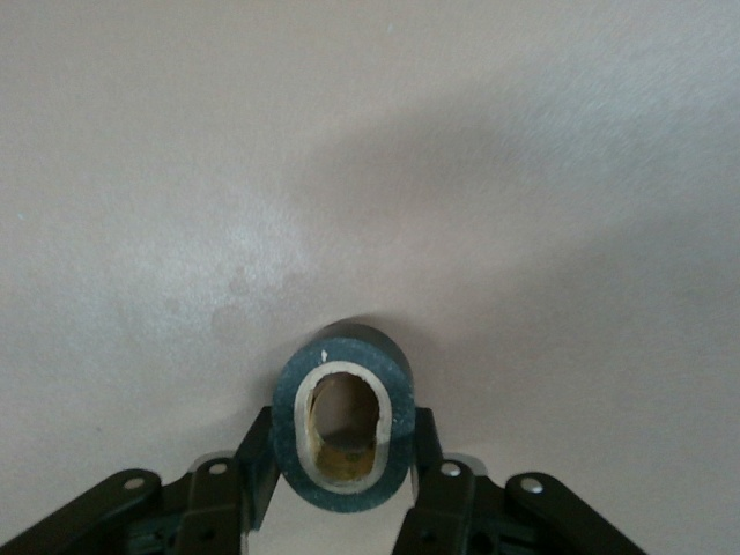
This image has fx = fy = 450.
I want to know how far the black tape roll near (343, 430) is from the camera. Close to 15.9 cm.
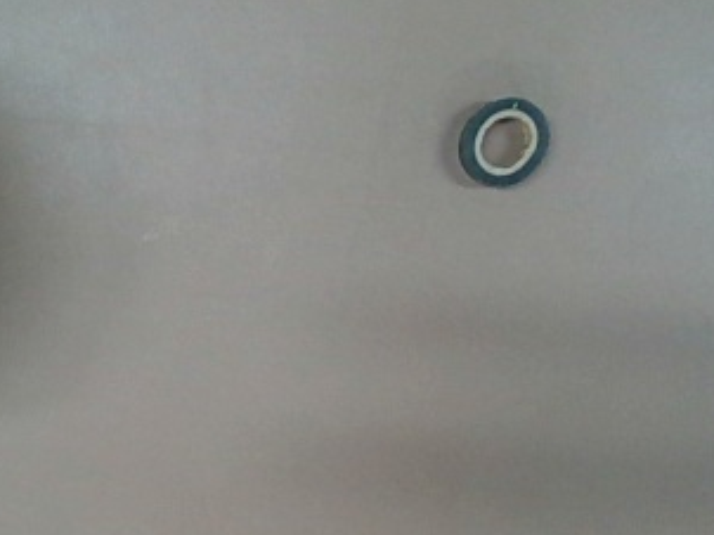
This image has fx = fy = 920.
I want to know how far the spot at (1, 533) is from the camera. Close to 60.1 cm.
